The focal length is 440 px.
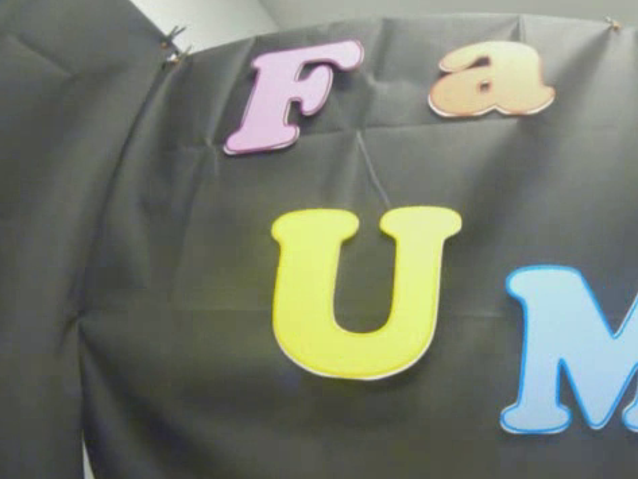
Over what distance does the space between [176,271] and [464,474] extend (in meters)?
0.744

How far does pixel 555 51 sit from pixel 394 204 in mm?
550

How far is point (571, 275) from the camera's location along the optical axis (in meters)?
0.628

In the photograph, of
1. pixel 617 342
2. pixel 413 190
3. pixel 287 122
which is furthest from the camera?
pixel 287 122

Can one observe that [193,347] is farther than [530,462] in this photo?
Yes

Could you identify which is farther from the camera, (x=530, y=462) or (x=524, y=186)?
(x=524, y=186)

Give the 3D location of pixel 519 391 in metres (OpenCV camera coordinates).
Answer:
(0.324, 0.284, 0.608)

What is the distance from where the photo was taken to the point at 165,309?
35.32 inches

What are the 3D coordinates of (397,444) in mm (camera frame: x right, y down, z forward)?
(119, 402, 663)

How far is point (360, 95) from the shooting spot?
91.0 cm

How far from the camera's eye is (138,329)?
2.969 ft

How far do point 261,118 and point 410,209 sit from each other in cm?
46.6

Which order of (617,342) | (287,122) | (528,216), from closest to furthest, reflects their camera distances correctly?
(617,342)
(528,216)
(287,122)

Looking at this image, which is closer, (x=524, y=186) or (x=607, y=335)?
(x=607, y=335)

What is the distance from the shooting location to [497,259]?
0.694 meters

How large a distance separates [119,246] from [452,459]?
89.7 cm

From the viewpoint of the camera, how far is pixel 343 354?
733 millimetres

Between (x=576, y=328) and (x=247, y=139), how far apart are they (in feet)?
2.707

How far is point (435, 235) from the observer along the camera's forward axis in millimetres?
739

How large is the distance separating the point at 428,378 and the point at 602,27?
1000 mm

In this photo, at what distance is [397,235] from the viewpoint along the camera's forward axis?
764mm

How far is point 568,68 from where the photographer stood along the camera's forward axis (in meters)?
0.762

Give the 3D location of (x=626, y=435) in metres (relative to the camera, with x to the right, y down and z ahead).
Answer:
(0.501, 0.366, 0.511)
